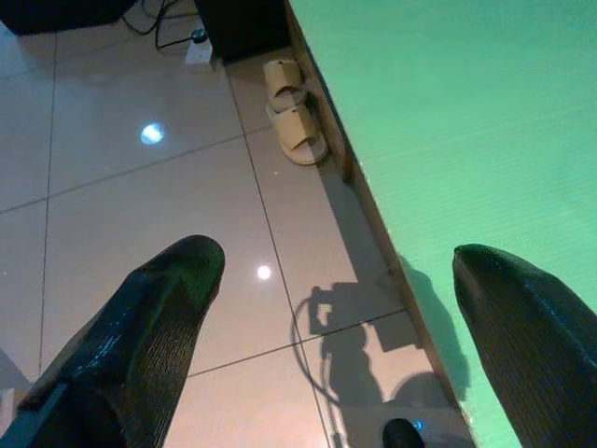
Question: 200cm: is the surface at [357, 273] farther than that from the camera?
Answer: no

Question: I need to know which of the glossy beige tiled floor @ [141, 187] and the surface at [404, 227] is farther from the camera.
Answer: the glossy beige tiled floor @ [141, 187]

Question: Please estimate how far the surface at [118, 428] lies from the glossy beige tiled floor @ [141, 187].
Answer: 94.7cm

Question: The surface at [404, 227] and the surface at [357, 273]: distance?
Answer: 59.1cm

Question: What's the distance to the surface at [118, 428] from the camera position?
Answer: 5.8cm

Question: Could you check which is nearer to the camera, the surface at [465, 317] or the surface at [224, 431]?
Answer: the surface at [465, 317]

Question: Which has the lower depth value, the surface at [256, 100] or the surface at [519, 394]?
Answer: the surface at [519, 394]

